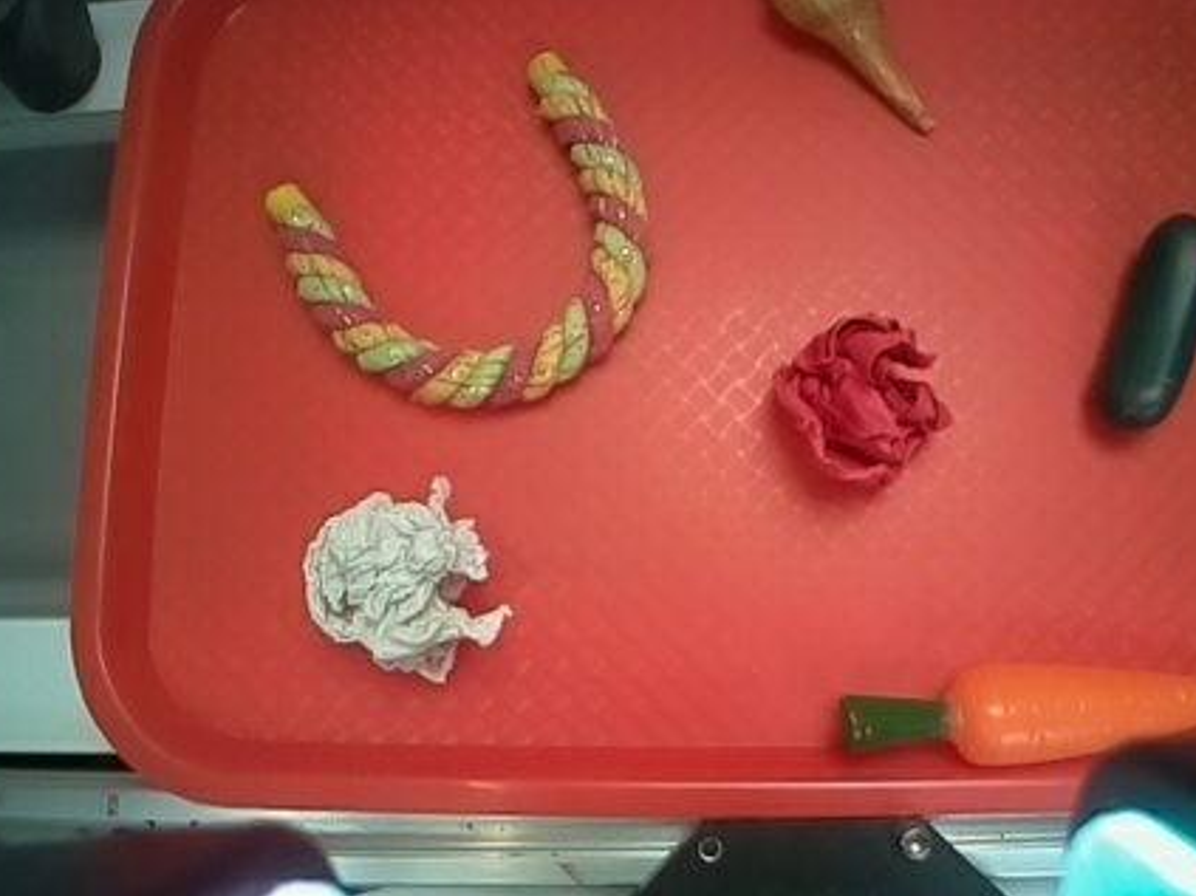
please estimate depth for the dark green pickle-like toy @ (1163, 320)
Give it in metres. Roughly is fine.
0.28 m.
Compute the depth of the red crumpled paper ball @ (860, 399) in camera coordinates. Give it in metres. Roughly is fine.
0.26 m.
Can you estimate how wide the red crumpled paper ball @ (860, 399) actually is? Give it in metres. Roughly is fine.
0.04 m.
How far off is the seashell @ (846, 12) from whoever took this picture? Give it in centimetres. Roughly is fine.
30 cm.
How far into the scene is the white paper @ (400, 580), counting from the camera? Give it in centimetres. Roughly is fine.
25 cm.
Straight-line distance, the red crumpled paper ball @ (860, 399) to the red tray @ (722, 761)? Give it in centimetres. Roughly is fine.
11 cm.
